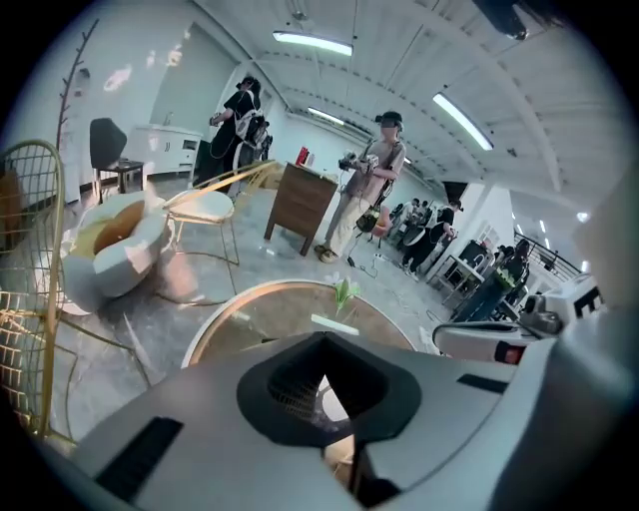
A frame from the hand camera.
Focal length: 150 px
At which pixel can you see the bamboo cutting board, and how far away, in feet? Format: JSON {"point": null, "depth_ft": null}
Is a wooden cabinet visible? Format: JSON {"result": true}
